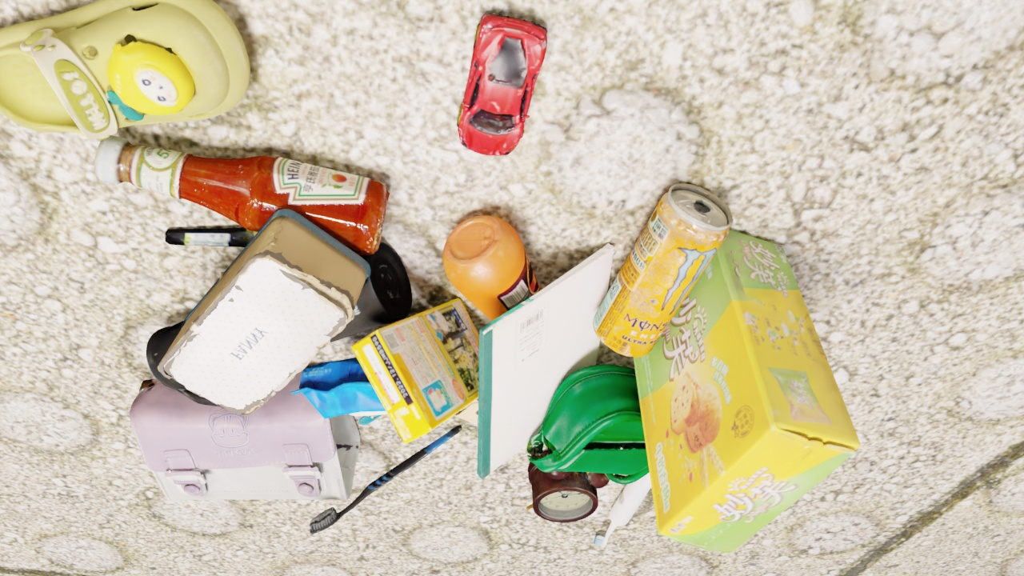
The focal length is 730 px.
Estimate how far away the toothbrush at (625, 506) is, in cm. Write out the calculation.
Edge pixels: (646, 474), (599, 547)
Physical size across the view ≈ 10.8 cm
Size in the image = √((646 − 599)² + (547 − 474)²) = 87 px
Distance from the camera = focal length × physical size ÷ size in the image = 730 × 10.8 ÷ 87 = 90.6 cm
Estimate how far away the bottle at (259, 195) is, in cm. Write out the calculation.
Edge pixels: (95, 156), (383, 220)
Physical size across the view ≈ 22.0 cm
Size in the image = √((383 − 95)² + (220 − 156)²) = 295 px
Distance from the camera = focal length × physical size ÷ size in the image = 730 × 22.0 ÷ 295 = 54.4 cm
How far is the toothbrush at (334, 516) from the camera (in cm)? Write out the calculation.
Edge pixels: (309, 530), (461, 428)
Physical size across the view ≈ 19.2 cm
Size in the image = √((461 − 309)² + (530 − 428)²) = 183 px
Distance from the camera = focal length × physical size ÷ size in the image = 730 × 19.2 ÷ 183 = 76.6 cm
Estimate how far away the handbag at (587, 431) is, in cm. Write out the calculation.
Edge pixels: (527, 446), (645, 445)
Physical size across the view ≈ 11.3 cm
Size in the image = √((645 − 527)² + (446 − 445)²) = 118 px
Distance from the camera = focal length × physical size ÷ size in the image = 730 × 11.3 ÷ 118 = 69.9 cm
